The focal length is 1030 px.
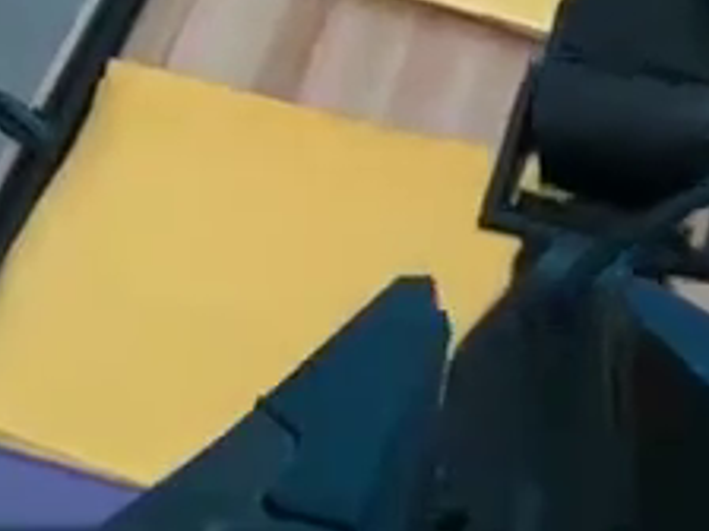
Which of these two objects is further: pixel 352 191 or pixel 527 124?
pixel 352 191

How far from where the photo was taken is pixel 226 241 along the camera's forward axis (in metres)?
0.595

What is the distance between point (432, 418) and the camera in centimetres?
9.2

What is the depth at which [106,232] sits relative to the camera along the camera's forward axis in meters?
0.612

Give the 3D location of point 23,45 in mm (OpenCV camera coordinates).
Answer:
(-570, -384, 1794)

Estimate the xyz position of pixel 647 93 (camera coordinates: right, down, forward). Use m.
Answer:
(0.095, -0.056, 0.324)

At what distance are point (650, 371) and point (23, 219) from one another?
58.1 centimetres

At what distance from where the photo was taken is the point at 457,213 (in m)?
0.574

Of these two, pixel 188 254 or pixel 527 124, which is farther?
pixel 188 254

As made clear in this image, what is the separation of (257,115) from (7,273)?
17.1 centimetres

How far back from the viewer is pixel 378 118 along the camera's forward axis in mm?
615

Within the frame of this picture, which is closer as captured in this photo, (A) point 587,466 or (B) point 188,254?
(A) point 587,466

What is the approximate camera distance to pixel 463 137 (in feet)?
1.964

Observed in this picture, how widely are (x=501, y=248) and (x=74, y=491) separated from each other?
25.5 cm

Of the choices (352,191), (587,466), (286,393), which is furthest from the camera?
(352,191)

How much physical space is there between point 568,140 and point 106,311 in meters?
0.338

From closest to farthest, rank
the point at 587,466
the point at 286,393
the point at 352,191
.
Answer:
the point at 286,393 < the point at 587,466 < the point at 352,191

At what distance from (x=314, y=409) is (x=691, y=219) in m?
0.271

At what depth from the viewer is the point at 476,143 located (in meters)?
0.596

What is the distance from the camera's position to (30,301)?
23.68 inches

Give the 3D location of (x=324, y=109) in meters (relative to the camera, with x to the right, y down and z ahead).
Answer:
(-0.018, -0.096, 0.625)

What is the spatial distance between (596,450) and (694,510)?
21.6 cm

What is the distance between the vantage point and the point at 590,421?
0.282 metres
